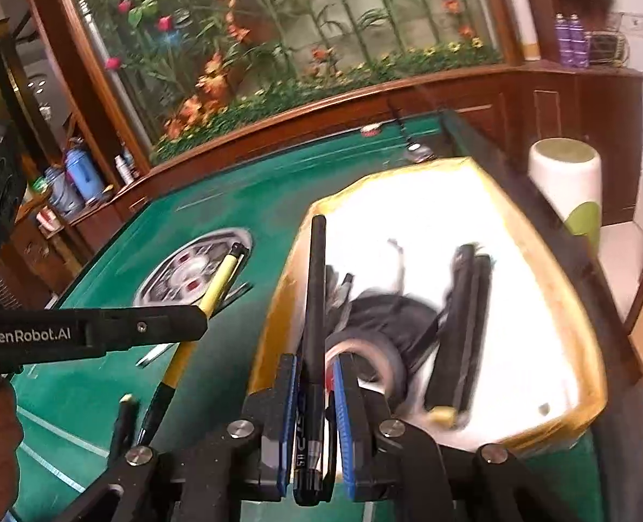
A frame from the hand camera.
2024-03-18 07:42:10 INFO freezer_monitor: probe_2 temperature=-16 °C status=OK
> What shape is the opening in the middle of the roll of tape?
The opening is round.
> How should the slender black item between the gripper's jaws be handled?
Gently, with a light, steady grip.
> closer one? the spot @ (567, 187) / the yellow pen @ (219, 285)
The yellow pen
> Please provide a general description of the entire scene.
A robotic gripper is positioned over a green work surface, with a slender black item between its jaws. Beyond it is a white, tan-edged container holding several dark items, and further black and yellow tools lie to the left. A wood-framed panel with plants and flowers is visible in the background.
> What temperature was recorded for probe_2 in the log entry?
The recorded temperature was -16 °C.
